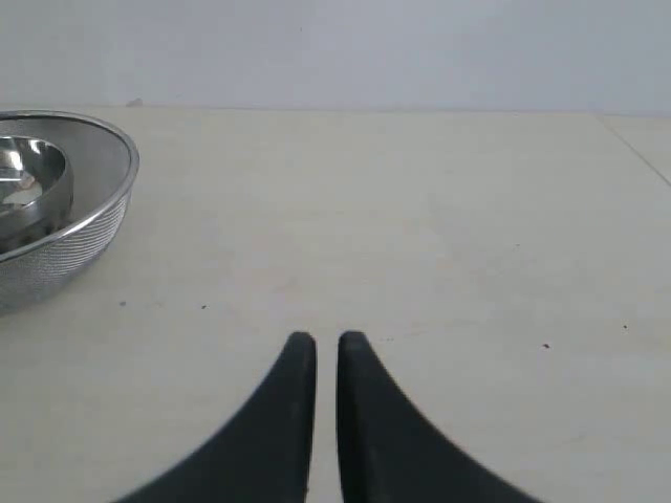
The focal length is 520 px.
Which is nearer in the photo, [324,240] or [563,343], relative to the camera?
[563,343]

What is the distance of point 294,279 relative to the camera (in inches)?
16.04

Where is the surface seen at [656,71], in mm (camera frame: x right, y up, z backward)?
(414, 204, -668)

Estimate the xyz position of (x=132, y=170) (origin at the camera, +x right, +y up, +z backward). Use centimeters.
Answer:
(-14.8, 4.4, -38.1)

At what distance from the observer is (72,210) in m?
0.405

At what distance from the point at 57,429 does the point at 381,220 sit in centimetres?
29.8

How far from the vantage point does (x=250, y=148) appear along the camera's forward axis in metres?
0.595

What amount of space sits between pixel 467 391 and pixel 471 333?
0.051 metres

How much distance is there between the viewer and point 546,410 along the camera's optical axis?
0.315 metres

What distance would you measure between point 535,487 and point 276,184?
0.353 meters

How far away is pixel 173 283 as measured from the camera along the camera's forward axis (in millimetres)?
401

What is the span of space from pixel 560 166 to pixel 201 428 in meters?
0.467

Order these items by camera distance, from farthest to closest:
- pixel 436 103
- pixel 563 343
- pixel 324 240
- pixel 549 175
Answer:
pixel 436 103 > pixel 549 175 > pixel 324 240 > pixel 563 343

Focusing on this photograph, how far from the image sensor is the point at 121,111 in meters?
0.667

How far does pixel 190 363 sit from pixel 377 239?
7.62 inches

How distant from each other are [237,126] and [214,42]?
10.1 centimetres

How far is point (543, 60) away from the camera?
65.3 cm

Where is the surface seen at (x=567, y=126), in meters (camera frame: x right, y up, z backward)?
(0.299, 0.133, -0.666)

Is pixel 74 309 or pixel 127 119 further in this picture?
pixel 127 119

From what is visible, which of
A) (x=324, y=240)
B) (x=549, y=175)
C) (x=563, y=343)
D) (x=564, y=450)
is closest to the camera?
(x=564, y=450)

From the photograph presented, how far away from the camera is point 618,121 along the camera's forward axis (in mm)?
686

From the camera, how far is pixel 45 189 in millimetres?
412

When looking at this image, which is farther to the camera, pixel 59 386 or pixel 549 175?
pixel 549 175
